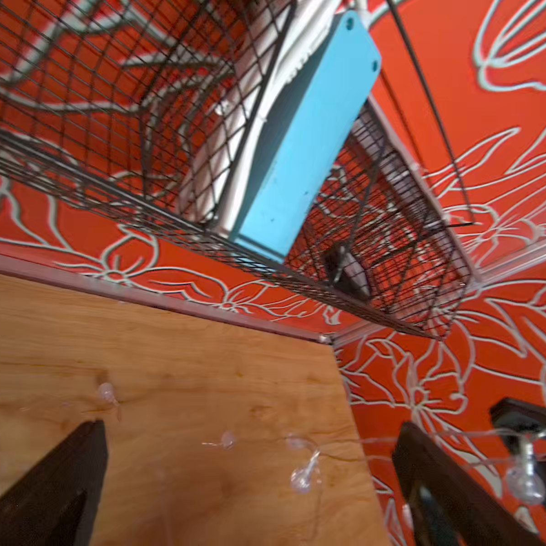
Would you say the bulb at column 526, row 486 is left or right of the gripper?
Right!
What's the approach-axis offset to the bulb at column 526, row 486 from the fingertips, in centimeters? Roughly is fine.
It's 4 cm.
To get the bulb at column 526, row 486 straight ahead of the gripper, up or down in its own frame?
It's down.
